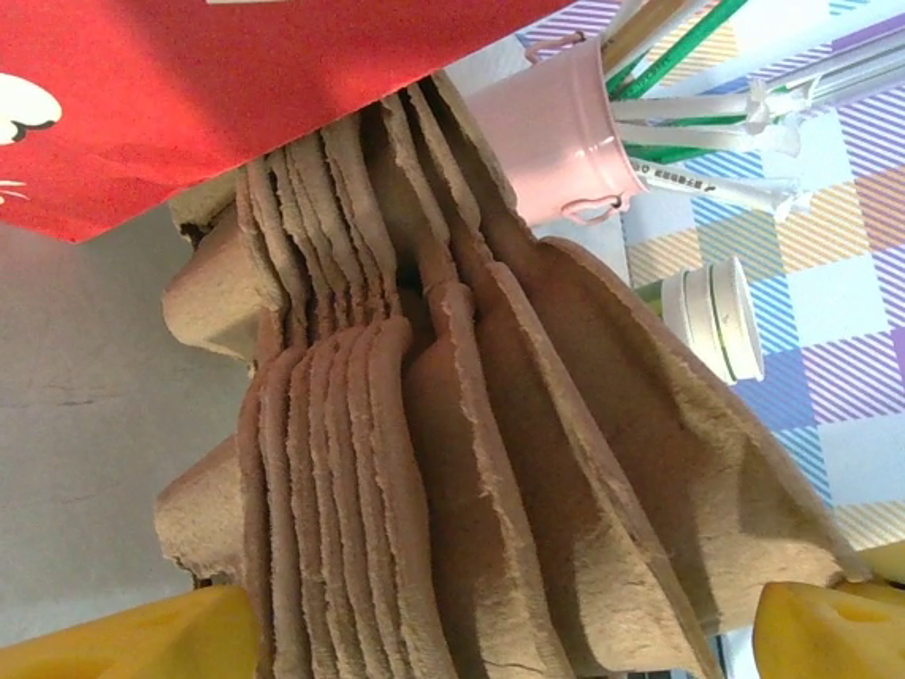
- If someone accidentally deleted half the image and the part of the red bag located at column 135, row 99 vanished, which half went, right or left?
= left
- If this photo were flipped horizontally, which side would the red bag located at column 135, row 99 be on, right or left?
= right
